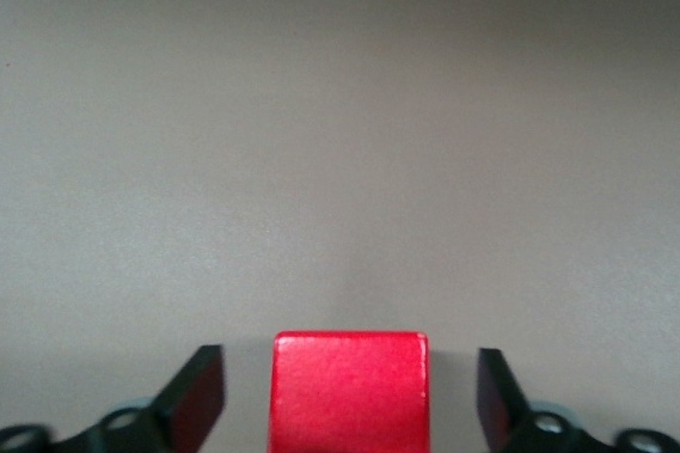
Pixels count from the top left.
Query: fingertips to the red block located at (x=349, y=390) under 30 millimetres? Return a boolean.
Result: true
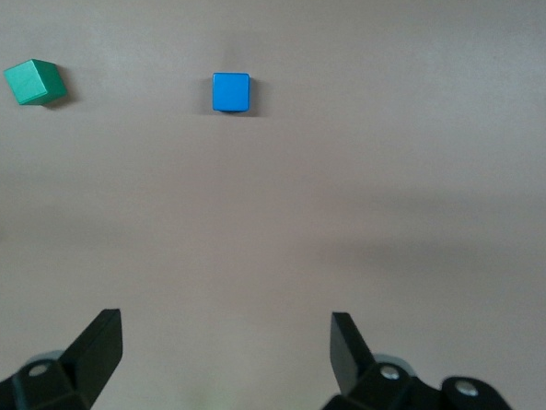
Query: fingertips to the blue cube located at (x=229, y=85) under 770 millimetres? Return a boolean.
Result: true
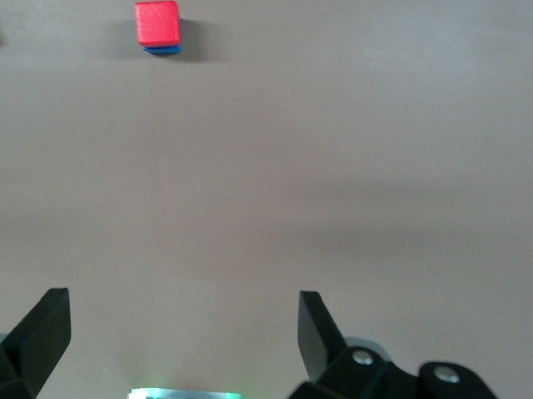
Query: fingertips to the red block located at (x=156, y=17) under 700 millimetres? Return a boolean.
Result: true
